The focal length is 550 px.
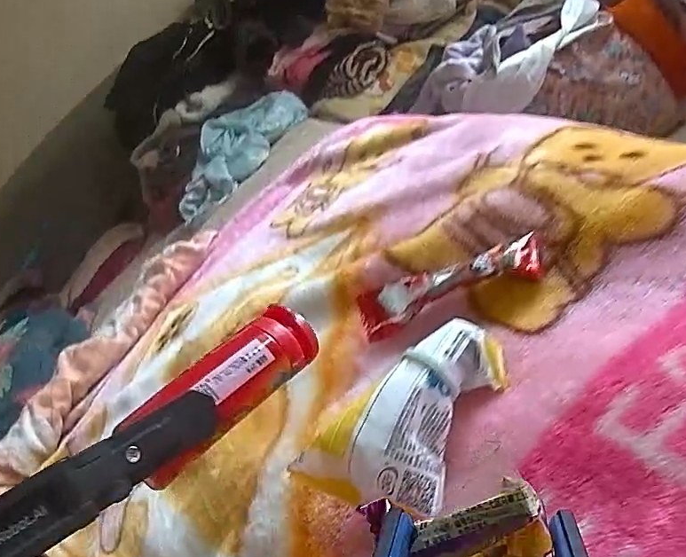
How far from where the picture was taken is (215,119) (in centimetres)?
148.8

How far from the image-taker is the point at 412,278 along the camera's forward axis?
31.4 centimetres

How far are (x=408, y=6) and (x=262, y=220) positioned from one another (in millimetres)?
1088

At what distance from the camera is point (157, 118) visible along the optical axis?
165.7 centimetres

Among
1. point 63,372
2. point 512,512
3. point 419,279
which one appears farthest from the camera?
point 63,372

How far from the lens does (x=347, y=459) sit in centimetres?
21.6

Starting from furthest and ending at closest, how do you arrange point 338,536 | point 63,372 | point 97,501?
point 63,372, point 338,536, point 97,501

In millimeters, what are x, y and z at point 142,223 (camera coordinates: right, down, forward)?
(-740, -226, 1903)

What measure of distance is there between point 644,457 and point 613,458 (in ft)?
0.040

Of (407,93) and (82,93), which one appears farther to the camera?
(82,93)

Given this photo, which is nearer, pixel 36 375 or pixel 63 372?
pixel 63 372

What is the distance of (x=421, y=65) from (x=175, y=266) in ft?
3.499

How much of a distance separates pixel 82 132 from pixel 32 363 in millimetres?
1268

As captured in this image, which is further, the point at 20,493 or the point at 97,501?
the point at 97,501

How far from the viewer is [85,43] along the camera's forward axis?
6.635ft

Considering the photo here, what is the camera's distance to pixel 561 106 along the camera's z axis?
46.08 inches

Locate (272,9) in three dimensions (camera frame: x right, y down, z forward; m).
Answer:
(-0.262, -0.837, 1.542)

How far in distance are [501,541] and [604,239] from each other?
0.689 feet

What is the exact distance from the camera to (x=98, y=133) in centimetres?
202.9

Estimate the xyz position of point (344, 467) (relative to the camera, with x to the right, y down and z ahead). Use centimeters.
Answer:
(-0.1, 7.8, 21.8)

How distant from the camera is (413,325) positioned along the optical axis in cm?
31.1

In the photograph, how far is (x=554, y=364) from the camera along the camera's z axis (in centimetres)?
22.3

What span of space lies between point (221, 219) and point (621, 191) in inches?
36.90
